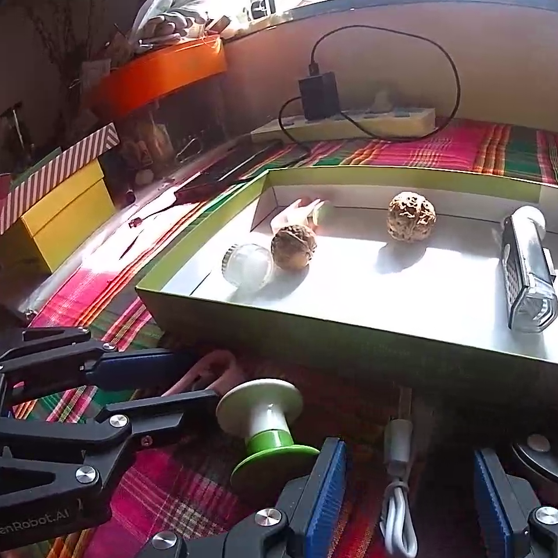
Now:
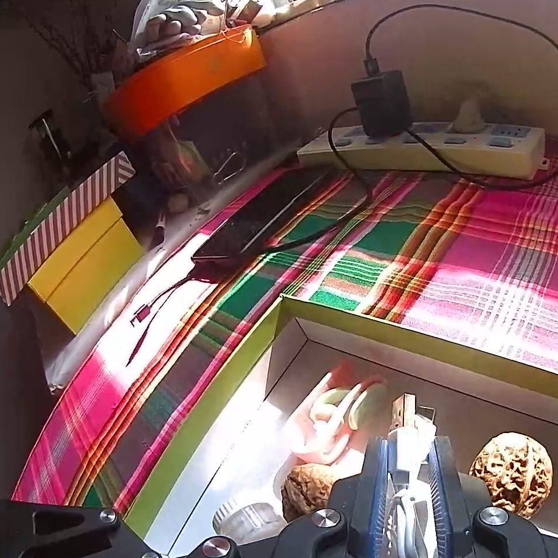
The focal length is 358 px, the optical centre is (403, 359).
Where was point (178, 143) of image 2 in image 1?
[154, 124]
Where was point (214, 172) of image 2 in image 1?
[177, 153]
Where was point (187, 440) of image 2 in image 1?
[202, 234]
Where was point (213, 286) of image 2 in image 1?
[195, 204]
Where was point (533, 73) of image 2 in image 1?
[429, 73]
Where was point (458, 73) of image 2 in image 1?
[374, 76]
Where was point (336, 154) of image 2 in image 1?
[283, 130]
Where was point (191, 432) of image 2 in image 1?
[206, 229]
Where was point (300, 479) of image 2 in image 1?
[287, 227]
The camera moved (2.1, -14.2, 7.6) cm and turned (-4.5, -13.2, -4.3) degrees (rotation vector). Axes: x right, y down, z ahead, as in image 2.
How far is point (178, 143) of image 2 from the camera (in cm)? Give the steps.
In image 1: (154, 124)
Lens distortion: too large to triangulate
Depth ≈ 32.5 cm
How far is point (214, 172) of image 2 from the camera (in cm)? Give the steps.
In image 1: (177, 153)
Lens distortion: too large to triangulate
Depth ≈ 39.1 cm
